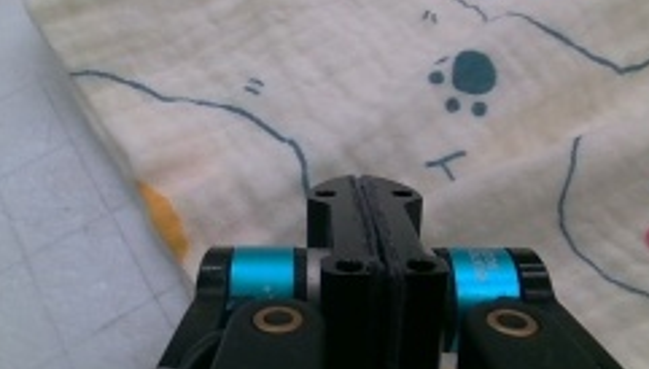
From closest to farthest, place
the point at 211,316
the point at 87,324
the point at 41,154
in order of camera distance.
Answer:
the point at 211,316, the point at 87,324, the point at 41,154

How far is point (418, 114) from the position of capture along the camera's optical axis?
0.139 metres

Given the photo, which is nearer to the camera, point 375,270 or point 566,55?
point 375,270

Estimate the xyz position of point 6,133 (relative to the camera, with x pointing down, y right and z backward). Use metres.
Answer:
(-0.013, -0.078, -0.139)

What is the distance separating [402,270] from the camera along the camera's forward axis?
7.7cm

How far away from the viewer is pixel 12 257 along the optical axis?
0.121 m

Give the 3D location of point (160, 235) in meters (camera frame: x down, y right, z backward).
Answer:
(0.011, -0.035, -0.123)

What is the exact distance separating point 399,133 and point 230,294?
6.9cm

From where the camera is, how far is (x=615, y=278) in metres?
0.116

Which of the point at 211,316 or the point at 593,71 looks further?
the point at 593,71

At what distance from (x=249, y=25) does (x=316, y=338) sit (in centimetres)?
11.0

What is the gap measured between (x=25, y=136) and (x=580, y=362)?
0.129 metres

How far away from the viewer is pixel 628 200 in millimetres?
126

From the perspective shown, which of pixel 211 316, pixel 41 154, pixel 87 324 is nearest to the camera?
pixel 211 316

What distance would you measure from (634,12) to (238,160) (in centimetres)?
10.9

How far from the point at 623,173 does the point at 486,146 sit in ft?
0.096

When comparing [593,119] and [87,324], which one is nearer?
[87,324]

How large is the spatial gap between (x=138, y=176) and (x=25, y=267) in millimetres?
31

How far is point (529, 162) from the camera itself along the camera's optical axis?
0.410ft

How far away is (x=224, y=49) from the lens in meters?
0.152

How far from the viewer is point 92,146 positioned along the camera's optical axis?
0.448ft

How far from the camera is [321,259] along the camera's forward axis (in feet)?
0.261

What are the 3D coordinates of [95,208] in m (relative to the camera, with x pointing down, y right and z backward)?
(0.005, -0.051, -0.127)
